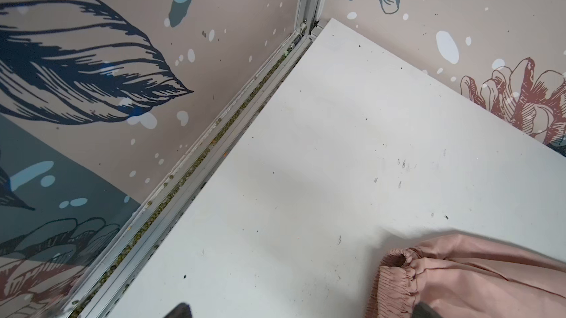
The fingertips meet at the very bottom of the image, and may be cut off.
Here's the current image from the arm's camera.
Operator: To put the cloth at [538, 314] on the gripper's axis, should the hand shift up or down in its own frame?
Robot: Down.
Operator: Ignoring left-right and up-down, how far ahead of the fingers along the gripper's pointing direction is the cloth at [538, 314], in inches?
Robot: 4.5 inches.
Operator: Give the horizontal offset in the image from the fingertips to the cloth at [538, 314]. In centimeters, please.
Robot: Right: 29.3 centimeters.
